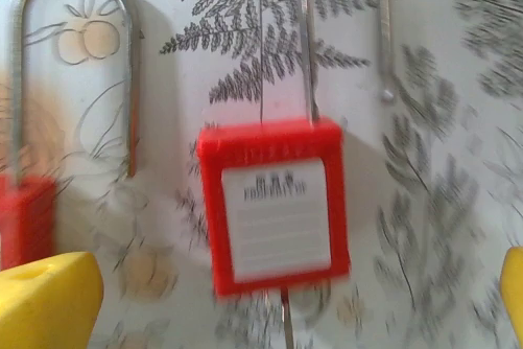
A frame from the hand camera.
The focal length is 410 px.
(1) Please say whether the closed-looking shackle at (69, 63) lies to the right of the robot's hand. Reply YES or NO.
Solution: NO
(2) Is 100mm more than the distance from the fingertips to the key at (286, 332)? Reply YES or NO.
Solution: YES
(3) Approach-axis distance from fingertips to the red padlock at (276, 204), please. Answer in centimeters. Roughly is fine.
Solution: 2
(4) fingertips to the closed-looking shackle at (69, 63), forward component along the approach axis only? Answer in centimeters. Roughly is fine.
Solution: 4
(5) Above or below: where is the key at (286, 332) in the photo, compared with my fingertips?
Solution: below
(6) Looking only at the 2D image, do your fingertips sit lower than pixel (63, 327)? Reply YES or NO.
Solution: NO
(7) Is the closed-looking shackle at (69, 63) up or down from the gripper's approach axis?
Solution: up
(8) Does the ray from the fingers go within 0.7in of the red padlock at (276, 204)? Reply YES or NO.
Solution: YES
